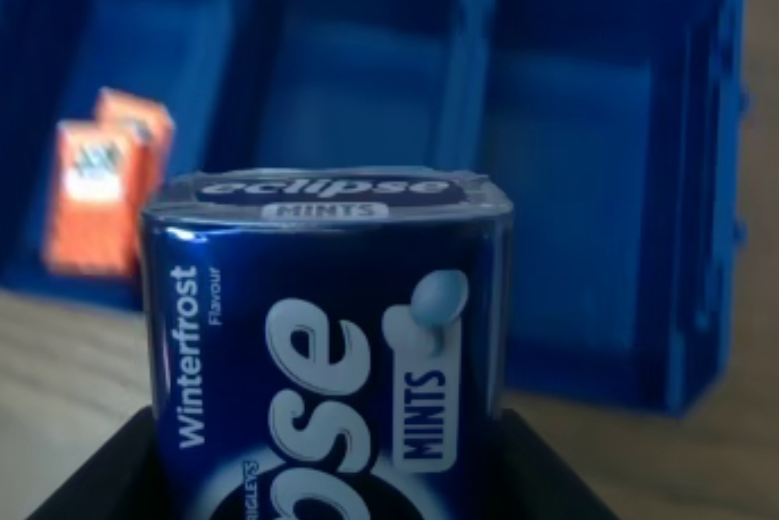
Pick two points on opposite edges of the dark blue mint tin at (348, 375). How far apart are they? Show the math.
Actual span ≈ 3.6 cm
Opposite edges: (153, 375), (500, 375)
Span in the image = 500 − 153 = 347 px
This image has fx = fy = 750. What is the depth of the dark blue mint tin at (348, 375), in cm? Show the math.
Distance = focal length × actual span / span in the image = 750 × 3.6 / 347 = 7.8 cm
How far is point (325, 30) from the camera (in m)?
0.369
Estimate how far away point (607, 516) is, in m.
0.069
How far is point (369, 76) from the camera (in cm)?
36.4
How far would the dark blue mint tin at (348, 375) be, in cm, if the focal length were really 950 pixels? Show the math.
Distance = focal length × actual span / span in the image = 950 × 3.6 / 347 = 9.9 cm
